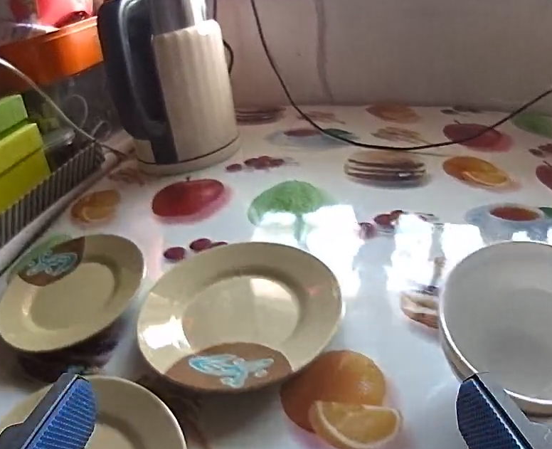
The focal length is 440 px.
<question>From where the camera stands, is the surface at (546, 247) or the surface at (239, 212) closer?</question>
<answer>surface at (546, 247)</answer>
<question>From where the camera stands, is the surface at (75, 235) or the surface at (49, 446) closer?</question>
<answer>surface at (49, 446)</answer>
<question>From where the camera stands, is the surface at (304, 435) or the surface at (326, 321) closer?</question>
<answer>surface at (304, 435)</answer>
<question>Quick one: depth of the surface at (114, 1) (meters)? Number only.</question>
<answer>0.386</answer>
